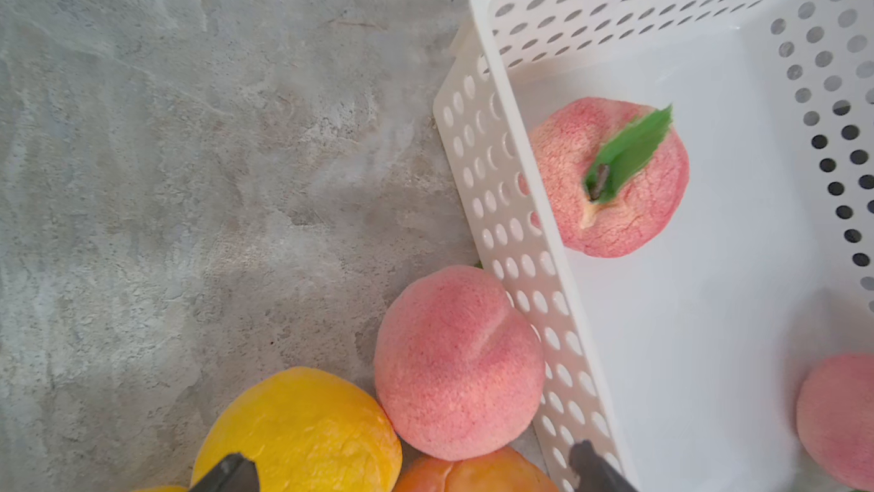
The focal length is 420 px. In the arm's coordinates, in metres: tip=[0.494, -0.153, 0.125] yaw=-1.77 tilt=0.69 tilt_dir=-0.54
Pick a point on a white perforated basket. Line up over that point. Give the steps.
White perforated basket: pixel (841, 239)
Where the gripper would land: (376, 405)
Error right in the picture ≈ 0.292 m
Error up in the picture ≈ 0.070 m
Picture right, in the arm's axes = (cos(yaw), sin(yaw)) = (cos(-1.77), sin(-1.77)) = (-0.198, -0.980)
Picture up, in the arm's axes = (-sin(yaw), cos(yaw)) = (0.980, -0.198)
Move = error right * picture right + error up * picture up = 0.292 * (-0.198, -0.980) + 0.070 * (0.980, -0.198) = (0.011, -0.300) m
New position = tip + move = (0.494, -0.153) + (0.011, -0.300) = (0.505, -0.453) m
Length of the move = sqrt(0.011^2 + (-0.300)^2) = 0.300 m
Lined up before moving (within 0.02 m)? 0.300 >= 0.02, so no
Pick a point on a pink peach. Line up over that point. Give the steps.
Pink peach: pixel (460, 363)
Where the gripper would land: (376, 405)
Error right in the picture ≈ 0.025 m
Error up in the picture ≈ 0.015 m
Picture right, in the arm's axes = (cos(yaw), sin(yaw)) = (cos(-1.77), sin(-1.77)) = (-0.198, -0.980)
Picture up, in the arm's axes = (-sin(yaw), cos(yaw)) = (0.980, -0.198)
Move = error right * picture right + error up * picture up = 0.025 * (-0.198, -0.980) + 0.015 * (0.980, -0.198) = (0.010, -0.027) m
New position = tip + move = (0.494, -0.153) + (0.010, -0.027) = (0.504, -0.180) m
Length of the move = sqrt(0.010^2 + (-0.027)^2) = 0.029 m
Lined up before moving (within 0.02 m)? 0.029 >= 0.02, so no
